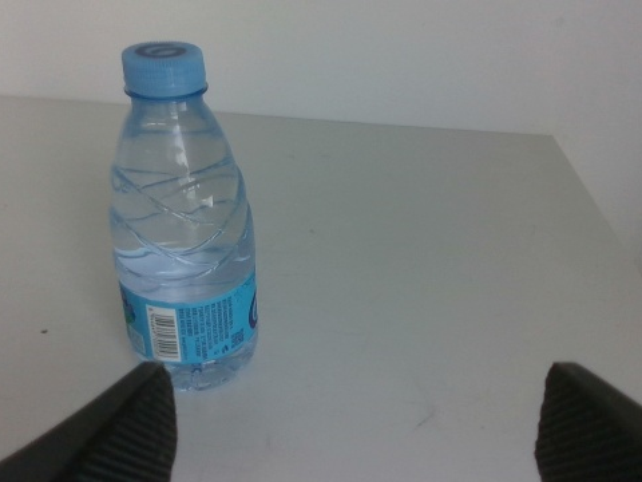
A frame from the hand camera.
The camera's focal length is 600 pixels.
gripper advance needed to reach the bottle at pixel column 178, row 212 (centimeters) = 14
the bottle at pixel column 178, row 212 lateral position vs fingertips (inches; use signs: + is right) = -3
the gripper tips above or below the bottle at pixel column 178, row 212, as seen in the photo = below
